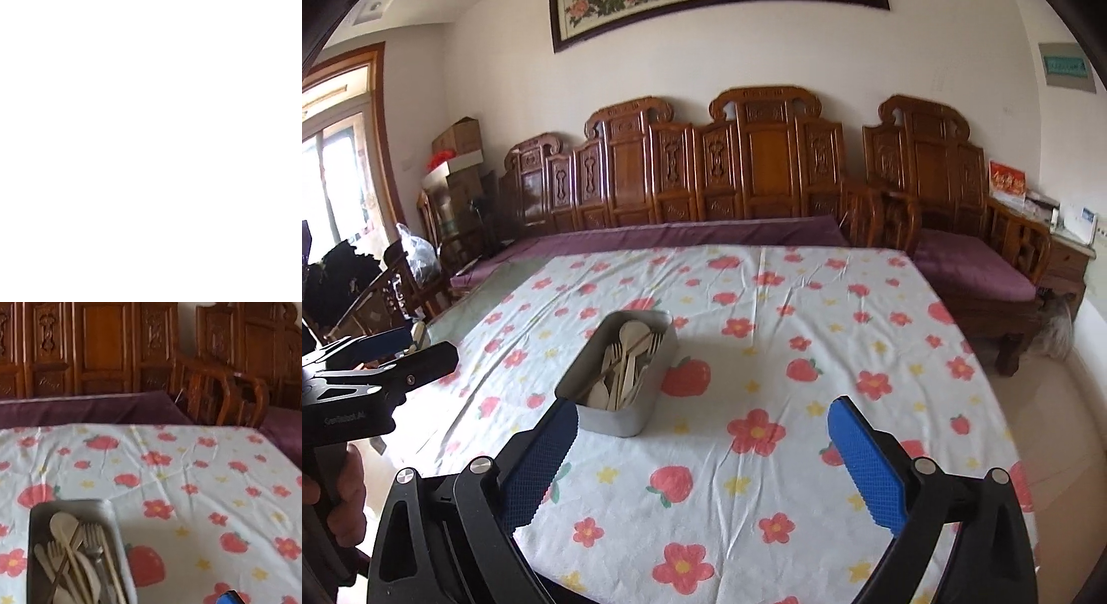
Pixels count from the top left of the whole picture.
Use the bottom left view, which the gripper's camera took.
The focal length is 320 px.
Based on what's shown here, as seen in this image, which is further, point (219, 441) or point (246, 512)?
point (219, 441)

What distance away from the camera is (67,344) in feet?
4.405

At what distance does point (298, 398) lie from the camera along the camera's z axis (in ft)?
5.520

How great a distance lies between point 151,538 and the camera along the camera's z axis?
48.5cm

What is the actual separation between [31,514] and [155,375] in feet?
3.857

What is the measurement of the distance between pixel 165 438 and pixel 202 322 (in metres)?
0.934

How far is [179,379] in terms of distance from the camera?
141.5 cm

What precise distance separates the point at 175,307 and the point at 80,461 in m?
1.076

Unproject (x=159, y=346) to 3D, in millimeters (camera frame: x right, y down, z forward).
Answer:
(55, -505, 1450)

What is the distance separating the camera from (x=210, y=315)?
4.852 ft

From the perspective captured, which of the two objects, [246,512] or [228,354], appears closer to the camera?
[246,512]

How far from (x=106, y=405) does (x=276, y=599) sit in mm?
1036

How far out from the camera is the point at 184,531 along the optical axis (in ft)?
1.674

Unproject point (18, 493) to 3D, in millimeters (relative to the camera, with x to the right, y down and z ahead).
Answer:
(-241, 70, 542)

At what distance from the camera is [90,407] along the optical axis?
1263 millimetres

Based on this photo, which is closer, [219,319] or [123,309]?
[123,309]

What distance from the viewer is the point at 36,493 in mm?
549
